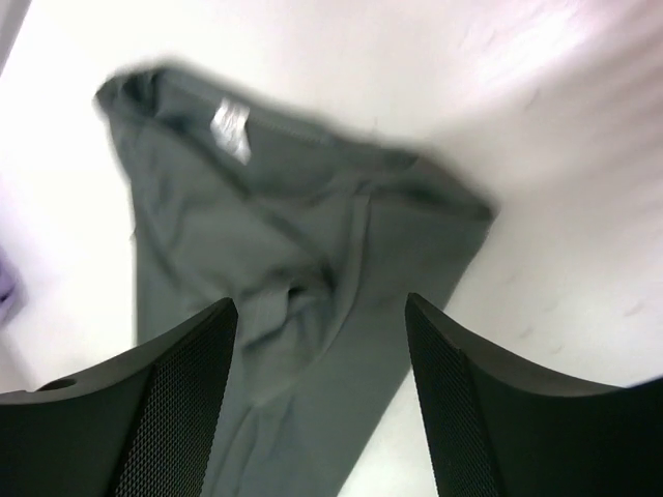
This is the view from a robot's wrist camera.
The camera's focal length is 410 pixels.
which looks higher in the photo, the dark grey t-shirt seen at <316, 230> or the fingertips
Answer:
the dark grey t-shirt seen at <316, 230>
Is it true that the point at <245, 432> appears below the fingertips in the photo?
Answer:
yes
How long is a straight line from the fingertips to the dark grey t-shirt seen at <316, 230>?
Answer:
roughly 82 mm
